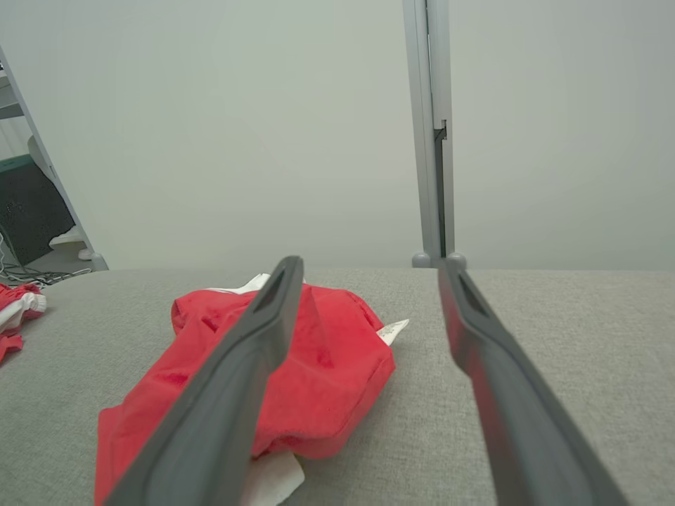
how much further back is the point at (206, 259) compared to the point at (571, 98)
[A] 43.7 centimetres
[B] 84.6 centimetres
[A] 43.7 centimetres
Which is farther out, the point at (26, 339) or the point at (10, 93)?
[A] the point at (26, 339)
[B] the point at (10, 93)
[B] the point at (10, 93)
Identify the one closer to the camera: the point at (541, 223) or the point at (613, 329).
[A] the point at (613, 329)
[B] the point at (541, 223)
[A] the point at (613, 329)
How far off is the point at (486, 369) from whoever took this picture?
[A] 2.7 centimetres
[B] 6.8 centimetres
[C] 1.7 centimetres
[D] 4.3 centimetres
[B] 6.8 centimetres
